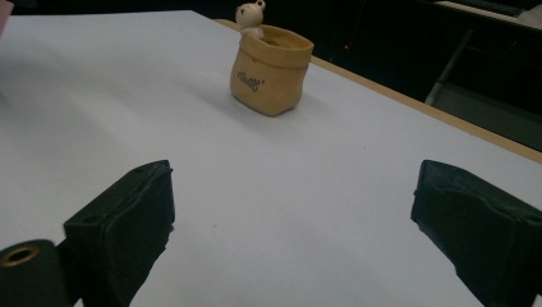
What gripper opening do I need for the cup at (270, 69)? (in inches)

3.1

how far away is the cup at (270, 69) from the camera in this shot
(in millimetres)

280

